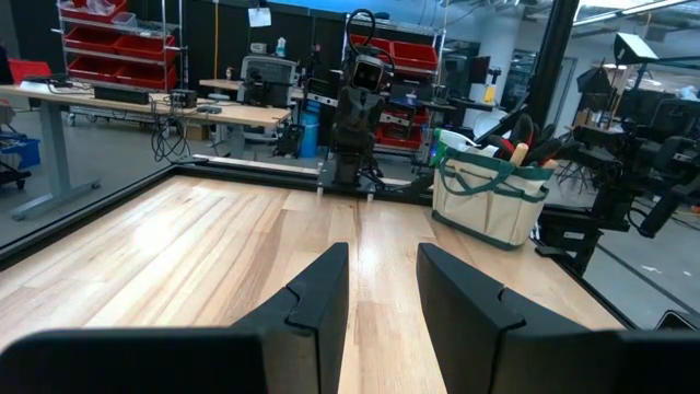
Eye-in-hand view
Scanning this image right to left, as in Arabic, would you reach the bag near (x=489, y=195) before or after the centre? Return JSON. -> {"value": "before"}
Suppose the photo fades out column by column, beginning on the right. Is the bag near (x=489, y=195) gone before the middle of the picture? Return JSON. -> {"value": "yes"}
